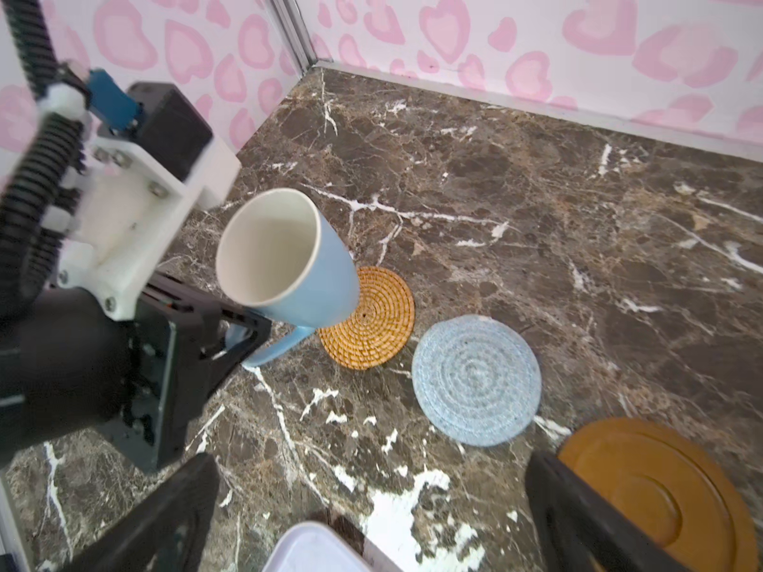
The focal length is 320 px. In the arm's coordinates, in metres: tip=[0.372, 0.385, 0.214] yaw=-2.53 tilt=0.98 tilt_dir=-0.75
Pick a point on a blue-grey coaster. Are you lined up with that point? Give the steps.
Blue-grey coaster: at (476, 379)
Going straight down, the gripper lands at: (438, 465)
Error right in the picture ≈ 0.039 m
Error up in the picture ≈ 0.061 m
Picture right, in the arm's axes = (cos(yaw), sin(yaw)) = (cos(-2.53), sin(-2.53)) = (-0.819, -0.574)
Picture up, in the arm's axes = (-sin(yaw), cos(yaw)) = (0.574, -0.819)
Move = error right × picture right + error up × picture up = 0.039 × (-0.819, -0.574) + 0.061 × (0.574, -0.819) = (0.003, -0.072) m
New position = tip + move = (0.372, 0.385) + (0.003, -0.072) = (0.375, 0.313) m
Length of the move = √(0.003² + (-0.072)²) = 0.072 m
Lined up (within 0.02 m)? 0.072 ≥ 0.02, so no
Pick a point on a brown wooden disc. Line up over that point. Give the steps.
Brown wooden disc: at (657, 490)
Going straight down, the gripper lands at: (438, 465)
Error right in the picture ≈ 0.147 m
Error up in the picture ≈ -0.015 m
Picture right, in the arm's axes = (cos(yaw), sin(yaw)) = (cos(-2.53), sin(-2.53)) = (-0.819, -0.574)
Picture up, in the arm's axes = (-sin(yaw), cos(yaw)) = (0.574, -0.819)
Move = error right × picture right + error up × picture up = 0.147 × (-0.819, -0.574) + (-0.015) × (0.574, -0.819) = (-0.129, -0.072) m
New position = tip + move = (0.372, 0.385) + (-0.129, -0.072) = (0.243, 0.313) m
Length of the move = √((-0.129)² + (-0.072)²) = 0.148 m
Lined up before moving (within 0.02 m)? 0.148 ≥ 0.02, so no
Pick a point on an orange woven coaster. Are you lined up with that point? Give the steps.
Orange woven coaster: at (367, 317)
Going straight down, the gripper lands at: (438, 465)
Error right in the picture ≈ -0.058 m
Error up in the picture ≈ 0.128 m
Picture right, in the arm's axes = (cos(yaw), sin(yaw)) = (cos(-2.53), sin(-2.53)) = (-0.819, -0.574)
Picture up, in the arm's axes = (-sin(yaw), cos(yaw)) = (0.574, -0.819)
Move = error right × picture right + error up × picture up = -0.058 × (-0.819, -0.574) + 0.128 × (0.574, -0.819) = (0.121, -0.072) m
New position = tip + move = (0.372, 0.385) + (0.121, -0.072) = (0.493, 0.313) m
Length of the move = √(0.121² + (-0.072)²) = 0.141 m
Lined up (within 0.02 m)? 0.141 ≥ 0.02, so no
